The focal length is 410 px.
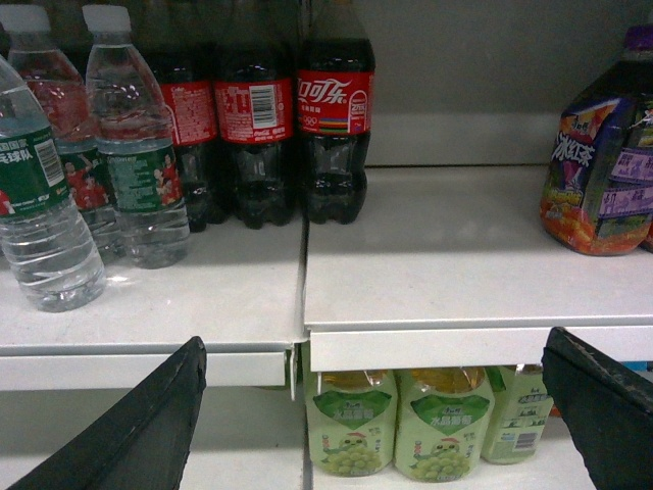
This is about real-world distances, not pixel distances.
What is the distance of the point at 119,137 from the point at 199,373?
301 millimetres

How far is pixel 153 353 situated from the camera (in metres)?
0.313

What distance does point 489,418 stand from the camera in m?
0.433

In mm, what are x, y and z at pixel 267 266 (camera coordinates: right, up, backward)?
(-65, -14, -403)

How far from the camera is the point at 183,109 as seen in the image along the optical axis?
0.388 metres

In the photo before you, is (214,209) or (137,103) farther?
(214,209)

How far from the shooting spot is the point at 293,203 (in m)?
0.469

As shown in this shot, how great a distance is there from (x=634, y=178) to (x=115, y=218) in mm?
468

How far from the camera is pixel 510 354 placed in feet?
1.042

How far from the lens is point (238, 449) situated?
0.506m

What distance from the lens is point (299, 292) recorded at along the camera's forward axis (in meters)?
0.368

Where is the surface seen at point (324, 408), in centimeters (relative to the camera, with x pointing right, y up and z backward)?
(-0.9, -15.8, -41.3)

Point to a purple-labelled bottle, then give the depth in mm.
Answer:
(607,154), 355 mm

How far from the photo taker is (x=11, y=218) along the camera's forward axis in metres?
0.287

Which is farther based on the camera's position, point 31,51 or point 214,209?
point 214,209

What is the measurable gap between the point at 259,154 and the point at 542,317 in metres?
0.300

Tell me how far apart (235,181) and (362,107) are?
15.5 centimetres

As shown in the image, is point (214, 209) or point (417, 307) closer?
point (417, 307)
